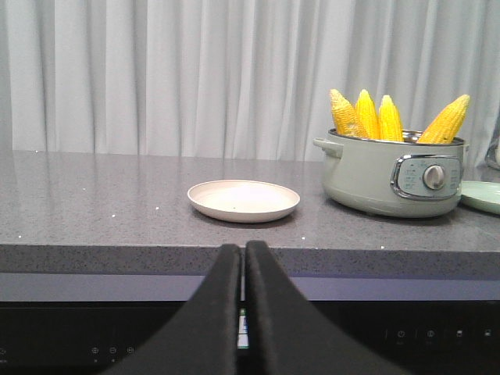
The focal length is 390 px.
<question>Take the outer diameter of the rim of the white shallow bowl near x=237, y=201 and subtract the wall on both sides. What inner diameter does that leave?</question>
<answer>Around 7.2 inches</answer>
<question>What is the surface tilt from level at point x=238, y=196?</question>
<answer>Around 8 degrees</answer>
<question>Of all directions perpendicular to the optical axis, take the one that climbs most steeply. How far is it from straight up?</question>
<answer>Around 16 degrees</answer>
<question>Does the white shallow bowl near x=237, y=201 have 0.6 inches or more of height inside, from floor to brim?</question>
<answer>Yes</answer>
